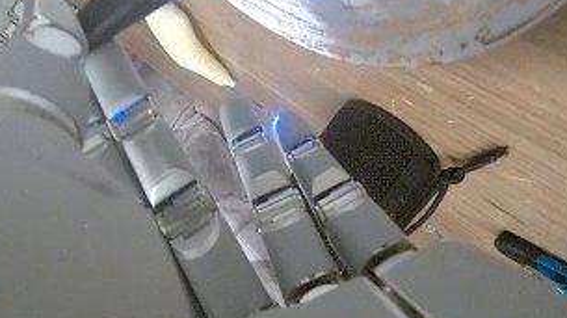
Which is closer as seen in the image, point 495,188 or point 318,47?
point 318,47

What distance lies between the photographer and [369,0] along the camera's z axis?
6.81 inches

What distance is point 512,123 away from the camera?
0.19 m

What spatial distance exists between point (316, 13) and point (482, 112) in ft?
0.27

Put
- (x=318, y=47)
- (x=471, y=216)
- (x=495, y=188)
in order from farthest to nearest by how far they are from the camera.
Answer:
(x=471, y=216)
(x=495, y=188)
(x=318, y=47)

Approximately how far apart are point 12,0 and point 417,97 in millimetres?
356

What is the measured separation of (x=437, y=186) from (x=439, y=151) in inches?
0.76

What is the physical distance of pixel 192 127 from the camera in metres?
0.78

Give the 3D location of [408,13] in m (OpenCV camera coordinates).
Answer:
(0.043, -0.046, 0.159)

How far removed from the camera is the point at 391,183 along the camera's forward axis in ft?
0.81

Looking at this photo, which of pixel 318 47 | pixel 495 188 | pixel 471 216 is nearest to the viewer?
pixel 318 47

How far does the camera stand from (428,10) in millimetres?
149

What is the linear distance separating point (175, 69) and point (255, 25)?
1.266 feet

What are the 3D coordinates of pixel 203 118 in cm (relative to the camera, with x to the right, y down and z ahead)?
(-15.3, -6.7, 78.0)

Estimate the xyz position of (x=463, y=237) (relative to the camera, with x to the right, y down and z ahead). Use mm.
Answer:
(140, 58, 339)

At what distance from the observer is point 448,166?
259 millimetres

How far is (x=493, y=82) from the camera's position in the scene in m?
0.17

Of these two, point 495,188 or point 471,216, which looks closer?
point 495,188

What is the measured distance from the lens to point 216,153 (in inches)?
29.91

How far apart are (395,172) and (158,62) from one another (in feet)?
1.78

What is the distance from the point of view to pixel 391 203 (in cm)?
24.7

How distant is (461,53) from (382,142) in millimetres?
113
